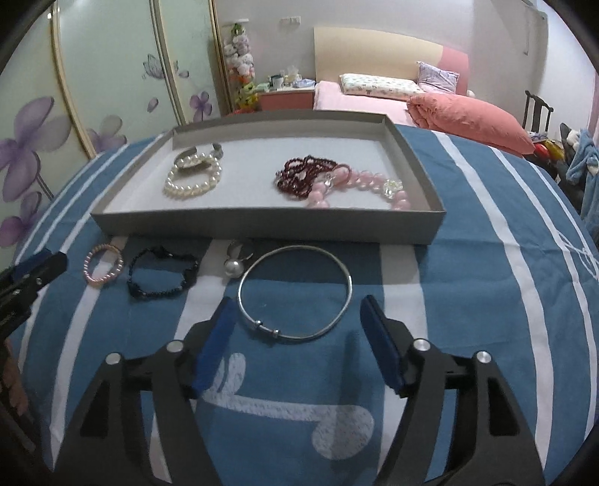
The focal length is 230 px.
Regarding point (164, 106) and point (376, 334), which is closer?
point (376, 334)

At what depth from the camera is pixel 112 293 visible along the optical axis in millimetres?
145

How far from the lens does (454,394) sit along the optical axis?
3.48 inches

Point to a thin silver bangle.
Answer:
(296, 295)

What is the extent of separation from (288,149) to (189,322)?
218 mm

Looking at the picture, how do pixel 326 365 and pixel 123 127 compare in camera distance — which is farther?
pixel 123 127

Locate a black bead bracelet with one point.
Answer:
(163, 277)

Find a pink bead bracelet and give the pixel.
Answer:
(374,189)

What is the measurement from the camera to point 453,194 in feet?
0.649

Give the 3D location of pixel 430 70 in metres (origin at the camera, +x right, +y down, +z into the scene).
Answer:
(1.140, -1.499, 1.301)

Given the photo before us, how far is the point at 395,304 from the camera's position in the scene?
0.131 metres

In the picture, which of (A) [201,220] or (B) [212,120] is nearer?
(A) [201,220]

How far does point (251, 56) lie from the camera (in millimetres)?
1467

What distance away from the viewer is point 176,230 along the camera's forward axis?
0.169 meters

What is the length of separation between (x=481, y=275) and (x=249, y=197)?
0.211m

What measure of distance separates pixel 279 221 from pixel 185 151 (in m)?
0.217

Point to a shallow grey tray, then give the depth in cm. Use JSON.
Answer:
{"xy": [262, 222], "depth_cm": 15.3}

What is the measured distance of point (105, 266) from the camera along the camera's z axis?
164 mm

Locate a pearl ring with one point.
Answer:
(234, 267)

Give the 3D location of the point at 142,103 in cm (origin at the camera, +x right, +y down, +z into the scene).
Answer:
(-88.7, -79.6, 89.5)

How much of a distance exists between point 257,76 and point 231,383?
2.324 meters

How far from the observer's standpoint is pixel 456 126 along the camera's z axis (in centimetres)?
78.0

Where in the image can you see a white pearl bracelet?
(193, 180)
